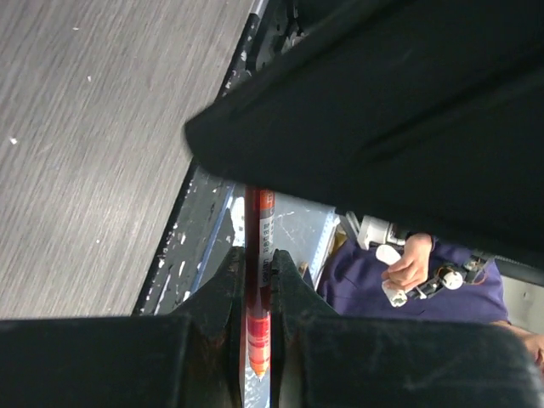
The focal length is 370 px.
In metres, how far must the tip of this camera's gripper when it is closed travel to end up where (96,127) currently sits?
0.116

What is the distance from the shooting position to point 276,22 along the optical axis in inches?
12.97

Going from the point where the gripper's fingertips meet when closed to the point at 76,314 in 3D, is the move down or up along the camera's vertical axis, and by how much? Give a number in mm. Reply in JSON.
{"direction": "down", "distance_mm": 47}

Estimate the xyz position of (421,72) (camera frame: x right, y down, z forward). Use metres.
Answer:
(0.025, -0.022, 0.063)

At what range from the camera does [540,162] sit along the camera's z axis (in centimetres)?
6.4

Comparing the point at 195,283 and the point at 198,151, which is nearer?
the point at 198,151

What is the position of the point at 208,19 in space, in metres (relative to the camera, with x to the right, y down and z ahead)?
(-0.044, -0.129, 0.256)

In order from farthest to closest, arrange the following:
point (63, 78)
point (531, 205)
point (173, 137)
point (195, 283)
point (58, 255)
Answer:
1. point (195, 283)
2. point (173, 137)
3. point (58, 255)
4. point (63, 78)
5. point (531, 205)

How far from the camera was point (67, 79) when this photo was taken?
17.3 cm

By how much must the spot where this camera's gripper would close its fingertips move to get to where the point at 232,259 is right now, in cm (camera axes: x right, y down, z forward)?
(-0.6, -0.1, -3.3)

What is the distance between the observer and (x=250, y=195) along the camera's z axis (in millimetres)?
114

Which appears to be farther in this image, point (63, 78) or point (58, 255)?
point (58, 255)

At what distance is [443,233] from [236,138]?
0.044 m

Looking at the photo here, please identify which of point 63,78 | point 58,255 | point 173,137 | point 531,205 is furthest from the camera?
point 173,137

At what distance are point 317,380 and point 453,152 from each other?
0.052 meters

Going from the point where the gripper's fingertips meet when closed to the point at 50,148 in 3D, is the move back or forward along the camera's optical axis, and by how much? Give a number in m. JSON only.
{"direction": "forward", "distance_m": 0.024}

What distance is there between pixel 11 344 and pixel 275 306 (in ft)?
0.184

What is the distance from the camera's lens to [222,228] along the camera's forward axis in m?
0.344

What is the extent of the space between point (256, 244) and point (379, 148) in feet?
0.199

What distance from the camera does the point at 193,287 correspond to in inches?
12.96

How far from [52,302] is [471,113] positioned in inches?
8.48

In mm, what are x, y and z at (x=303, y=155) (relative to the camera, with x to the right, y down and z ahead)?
(6, -9, 71)

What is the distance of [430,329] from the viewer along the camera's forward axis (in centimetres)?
3.3

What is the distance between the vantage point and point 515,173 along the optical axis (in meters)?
0.066

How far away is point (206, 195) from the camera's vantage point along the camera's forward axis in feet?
1.021

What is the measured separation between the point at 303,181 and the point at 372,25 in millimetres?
30

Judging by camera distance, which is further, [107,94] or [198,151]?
[107,94]
